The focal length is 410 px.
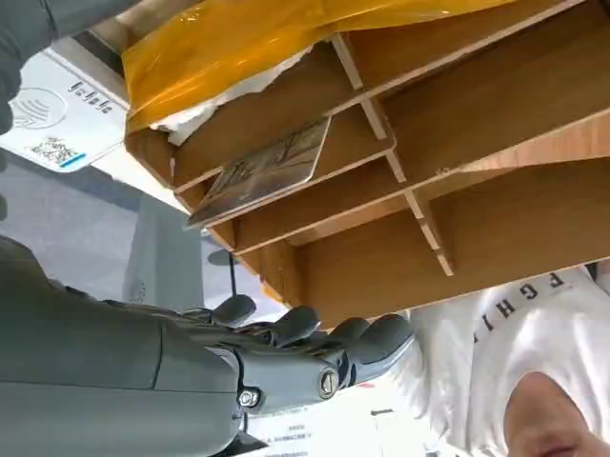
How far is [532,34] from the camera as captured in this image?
0.608ft

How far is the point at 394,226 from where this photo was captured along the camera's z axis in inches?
10.45

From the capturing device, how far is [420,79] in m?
0.20

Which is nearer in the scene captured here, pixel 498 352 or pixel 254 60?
pixel 254 60

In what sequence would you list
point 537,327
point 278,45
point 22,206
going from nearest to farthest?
point 278,45 < point 537,327 < point 22,206

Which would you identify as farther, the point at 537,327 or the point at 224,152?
the point at 537,327

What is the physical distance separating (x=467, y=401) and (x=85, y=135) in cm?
73.8

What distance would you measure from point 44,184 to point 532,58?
1.77 m

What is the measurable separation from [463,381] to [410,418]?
12.0 cm

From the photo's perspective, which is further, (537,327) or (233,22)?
(537,327)

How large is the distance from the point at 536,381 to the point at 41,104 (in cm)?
77.9

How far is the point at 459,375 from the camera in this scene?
74.0cm

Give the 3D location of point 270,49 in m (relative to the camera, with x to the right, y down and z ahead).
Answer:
(-0.013, -0.068, 0.155)

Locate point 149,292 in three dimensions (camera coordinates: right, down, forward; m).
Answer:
(-0.496, 0.204, 1.280)

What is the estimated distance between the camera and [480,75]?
191 mm

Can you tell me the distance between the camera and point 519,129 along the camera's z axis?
0.17 metres

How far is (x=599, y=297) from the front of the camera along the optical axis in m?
0.74

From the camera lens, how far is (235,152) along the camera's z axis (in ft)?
0.60

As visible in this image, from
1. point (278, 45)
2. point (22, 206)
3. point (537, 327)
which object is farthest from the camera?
point (22, 206)

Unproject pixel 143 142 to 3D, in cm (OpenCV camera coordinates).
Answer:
(-7.4, -4.0, 18.6)

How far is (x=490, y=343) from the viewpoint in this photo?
0.75 m

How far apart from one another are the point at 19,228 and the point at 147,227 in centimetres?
88.4

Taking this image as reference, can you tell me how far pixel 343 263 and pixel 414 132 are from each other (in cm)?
10.5
